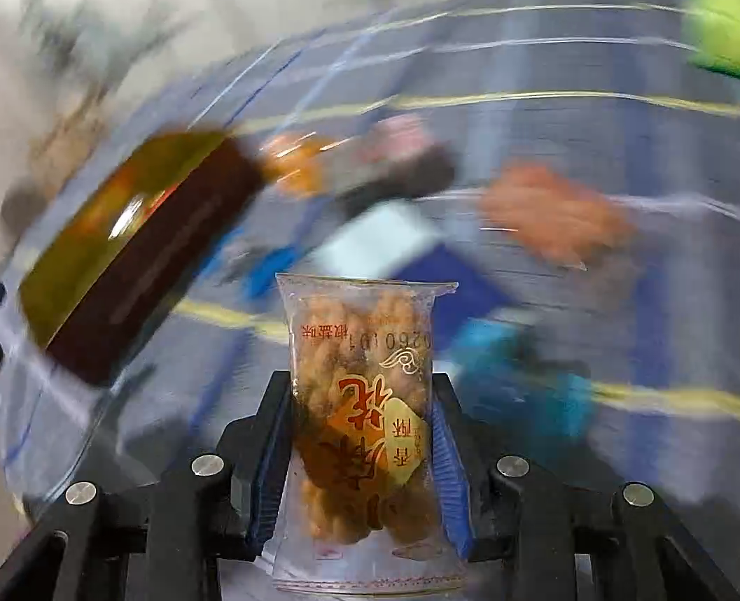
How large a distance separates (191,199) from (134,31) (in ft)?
5.259

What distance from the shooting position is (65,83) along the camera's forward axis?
1606 millimetres

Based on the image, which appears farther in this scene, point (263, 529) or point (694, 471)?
point (694, 471)

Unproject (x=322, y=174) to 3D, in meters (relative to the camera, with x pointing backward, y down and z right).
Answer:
(-0.277, -0.083, -0.031)

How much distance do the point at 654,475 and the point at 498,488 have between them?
0.104m

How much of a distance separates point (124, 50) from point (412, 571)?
199.5 cm

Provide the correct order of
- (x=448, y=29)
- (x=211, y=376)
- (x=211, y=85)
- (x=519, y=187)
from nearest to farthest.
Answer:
1. (x=519, y=187)
2. (x=211, y=376)
3. (x=448, y=29)
4. (x=211, y=85)

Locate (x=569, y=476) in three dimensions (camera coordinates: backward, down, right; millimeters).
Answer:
(-144, 69, 77)

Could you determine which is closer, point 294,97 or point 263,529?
point 263,529

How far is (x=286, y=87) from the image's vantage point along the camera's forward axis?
47.4 cm

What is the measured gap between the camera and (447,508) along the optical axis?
0.084 metres

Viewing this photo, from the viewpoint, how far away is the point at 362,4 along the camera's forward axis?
0.977 metres

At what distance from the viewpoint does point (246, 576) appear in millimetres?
162

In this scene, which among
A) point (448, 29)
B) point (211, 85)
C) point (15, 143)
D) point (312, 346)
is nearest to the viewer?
point (312, 346)

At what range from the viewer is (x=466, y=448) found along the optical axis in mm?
88

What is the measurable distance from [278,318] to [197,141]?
0.786 feet

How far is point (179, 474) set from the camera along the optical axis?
2.91 inches

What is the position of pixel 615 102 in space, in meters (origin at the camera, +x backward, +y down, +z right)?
(-0.252, -0.140, 0.181)

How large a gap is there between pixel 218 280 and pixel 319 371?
204mm

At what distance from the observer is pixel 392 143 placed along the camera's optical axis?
0.260 meters

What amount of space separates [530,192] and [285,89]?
376 millimetres

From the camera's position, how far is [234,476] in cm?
7.7

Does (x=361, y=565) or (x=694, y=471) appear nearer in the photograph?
(x=361, y=565)
